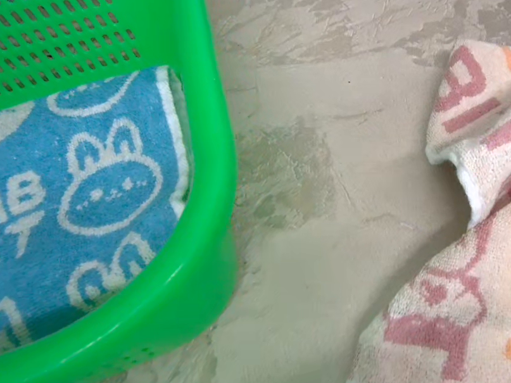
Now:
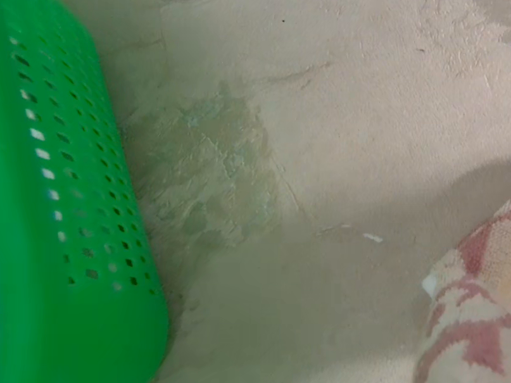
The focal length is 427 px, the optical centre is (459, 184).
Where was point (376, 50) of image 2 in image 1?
[416, 103]
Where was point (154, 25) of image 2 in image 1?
[251, 79]
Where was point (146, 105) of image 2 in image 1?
[237, 128]
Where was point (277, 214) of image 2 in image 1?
[332, 206]
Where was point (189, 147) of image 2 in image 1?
[267, 157]
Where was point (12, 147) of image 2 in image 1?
[216, 82]
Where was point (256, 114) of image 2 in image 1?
[322, 139]
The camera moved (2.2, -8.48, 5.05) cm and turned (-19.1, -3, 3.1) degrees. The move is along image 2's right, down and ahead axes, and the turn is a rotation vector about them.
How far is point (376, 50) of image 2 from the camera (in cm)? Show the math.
In image 1: (416, 103)
Lens distortion: small, but non-square pixels can throw off triangulation
Depth by eye ~ 22.2 cm
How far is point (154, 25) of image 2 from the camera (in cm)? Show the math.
In image 1: (251, 79)
Lens distortion: small, but non-square pixels can throw off triangulation
Depth by eye ~ 23.4 cm
